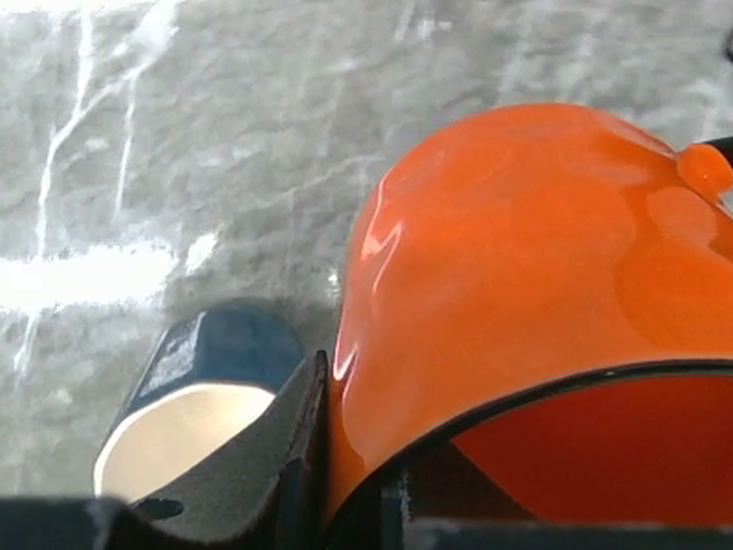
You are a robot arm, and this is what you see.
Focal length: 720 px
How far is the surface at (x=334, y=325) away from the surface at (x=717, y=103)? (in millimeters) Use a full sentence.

The Euclidean distance from the surface at (x=334, y=325) to the surface at (x=717, y=103) measures 214 mm.

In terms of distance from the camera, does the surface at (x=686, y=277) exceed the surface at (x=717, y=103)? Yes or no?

no

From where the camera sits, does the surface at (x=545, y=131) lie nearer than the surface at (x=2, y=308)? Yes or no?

yes

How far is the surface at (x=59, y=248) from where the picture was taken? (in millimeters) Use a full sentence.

The surface at (x=59, y=248) appears at a camera distance of 317 mm.

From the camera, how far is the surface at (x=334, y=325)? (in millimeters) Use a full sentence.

The surface at (x=334, y=325) is at a depth of 345 mm.

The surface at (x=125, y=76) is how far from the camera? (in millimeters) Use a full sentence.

The distance from the camera to the surface at (x=125, y=76) is 301 mm.

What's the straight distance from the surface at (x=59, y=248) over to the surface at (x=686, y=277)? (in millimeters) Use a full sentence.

The surface at (x=686, y=277) lies at a distance from the surface at (x=59, y=248) of about 287 mm.

